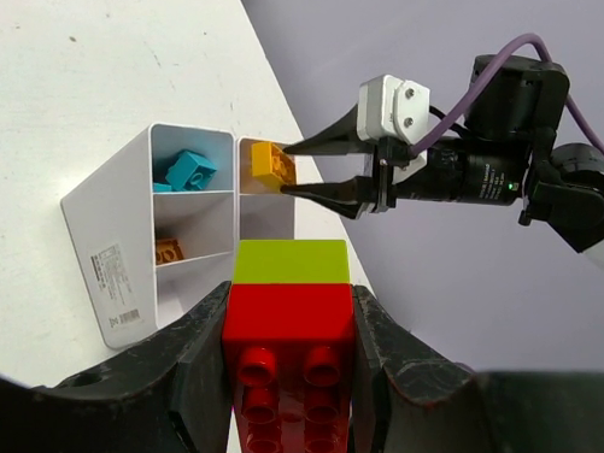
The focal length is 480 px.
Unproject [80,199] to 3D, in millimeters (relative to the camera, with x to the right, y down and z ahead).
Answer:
(-186, -23, 400)

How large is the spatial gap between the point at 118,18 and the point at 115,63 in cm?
7.0

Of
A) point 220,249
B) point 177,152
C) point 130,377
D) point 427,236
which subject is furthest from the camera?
point 427,236

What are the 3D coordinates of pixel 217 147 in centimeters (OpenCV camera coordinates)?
(-7.6, -7.1, 43.2)

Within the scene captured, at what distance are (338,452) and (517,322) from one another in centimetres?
73.9

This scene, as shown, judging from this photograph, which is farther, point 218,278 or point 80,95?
point 80,95

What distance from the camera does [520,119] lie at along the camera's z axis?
1.175ft

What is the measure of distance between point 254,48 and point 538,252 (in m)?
0.574

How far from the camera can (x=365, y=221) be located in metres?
0.871

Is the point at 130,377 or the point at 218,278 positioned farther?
the point at 218,278

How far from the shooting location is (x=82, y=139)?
18.14 inches

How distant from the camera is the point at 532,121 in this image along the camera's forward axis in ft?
1.187

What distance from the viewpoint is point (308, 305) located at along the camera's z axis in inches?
4.82

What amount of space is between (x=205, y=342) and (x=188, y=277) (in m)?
0.383

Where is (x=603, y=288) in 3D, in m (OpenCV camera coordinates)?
(0.465, 0.096, 0.712)

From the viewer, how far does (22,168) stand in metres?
0.401

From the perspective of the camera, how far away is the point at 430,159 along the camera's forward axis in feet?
1.247

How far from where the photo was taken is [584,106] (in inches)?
26.75

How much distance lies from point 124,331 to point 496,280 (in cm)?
61.9

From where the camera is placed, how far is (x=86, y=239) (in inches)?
15.77

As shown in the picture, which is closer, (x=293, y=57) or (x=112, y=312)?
(x=112, y=312)

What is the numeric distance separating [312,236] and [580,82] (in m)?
0.449

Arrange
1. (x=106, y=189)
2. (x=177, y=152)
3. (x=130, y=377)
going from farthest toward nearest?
(x=177, y=152) > (x=106, y=189) > (x=130, y=377)
